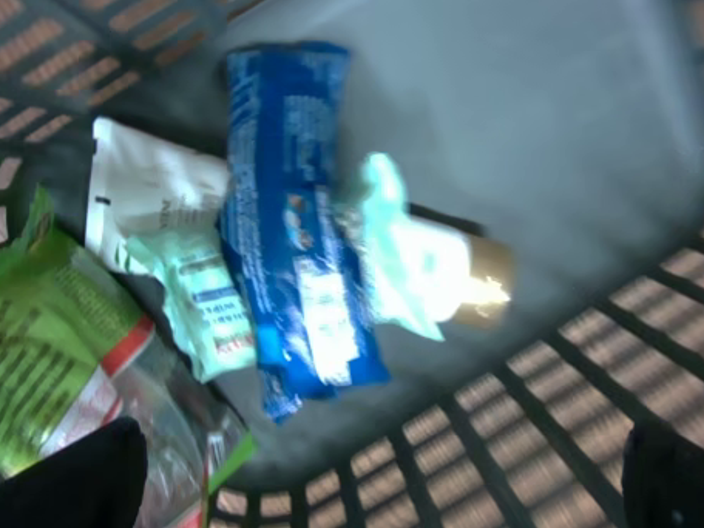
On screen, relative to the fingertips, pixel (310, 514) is lower.
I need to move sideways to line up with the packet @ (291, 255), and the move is 0.04 m left.
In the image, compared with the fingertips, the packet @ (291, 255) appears higher.
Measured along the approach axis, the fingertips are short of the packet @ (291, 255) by 0.13 m.
